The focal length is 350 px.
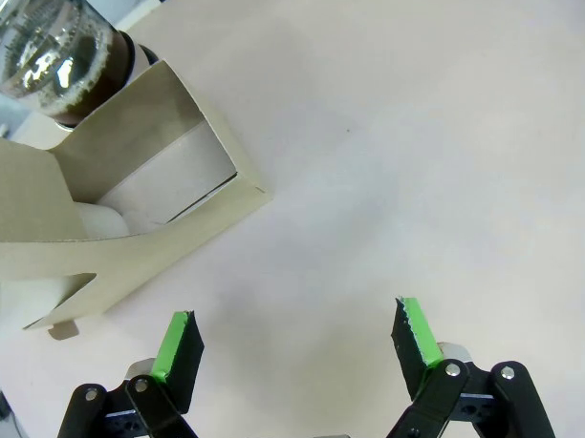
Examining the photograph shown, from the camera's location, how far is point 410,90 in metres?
0.240

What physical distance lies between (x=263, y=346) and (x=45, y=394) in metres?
0.251

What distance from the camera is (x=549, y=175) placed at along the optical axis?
0.220m

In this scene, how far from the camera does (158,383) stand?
90 millimetres

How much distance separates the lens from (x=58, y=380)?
25.7 centimetres

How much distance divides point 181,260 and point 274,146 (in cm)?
11.0

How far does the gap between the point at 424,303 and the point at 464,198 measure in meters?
0.080

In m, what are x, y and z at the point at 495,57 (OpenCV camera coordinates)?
(0.170, -0.135, 0.233)

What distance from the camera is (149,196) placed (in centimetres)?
25.8

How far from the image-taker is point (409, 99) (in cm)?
23.9

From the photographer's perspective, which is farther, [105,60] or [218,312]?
[218,312]

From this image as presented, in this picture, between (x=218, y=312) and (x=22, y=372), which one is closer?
(x=218, y=312)

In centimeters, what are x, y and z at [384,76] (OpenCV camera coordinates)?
(7.0, -10.9, 24.3)

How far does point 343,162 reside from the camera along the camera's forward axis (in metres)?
0.241

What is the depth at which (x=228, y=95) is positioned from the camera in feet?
0.845

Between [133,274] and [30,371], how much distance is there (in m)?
0.216

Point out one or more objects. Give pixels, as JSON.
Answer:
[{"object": "glass pot", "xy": [53, 41]}]
